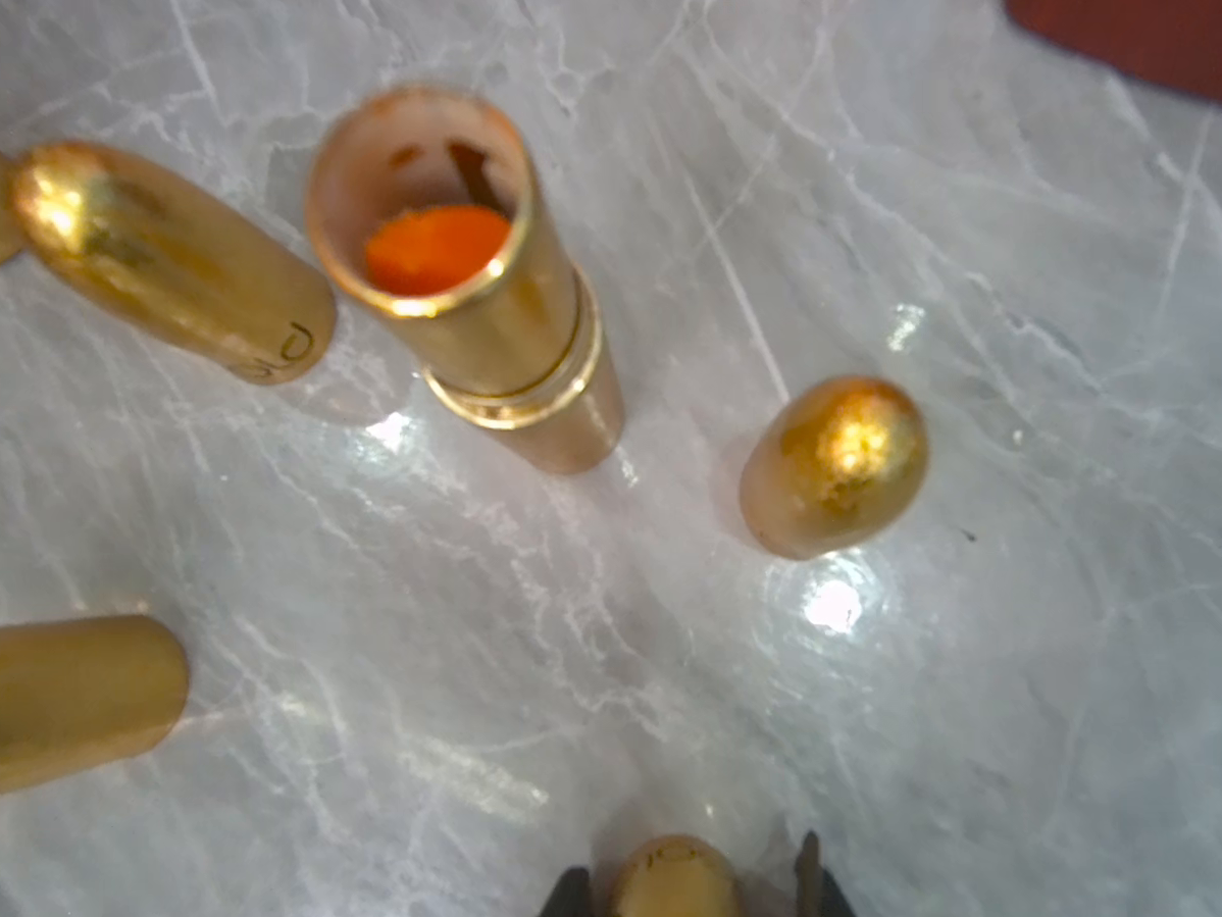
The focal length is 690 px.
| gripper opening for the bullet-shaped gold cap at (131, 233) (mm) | 17 |
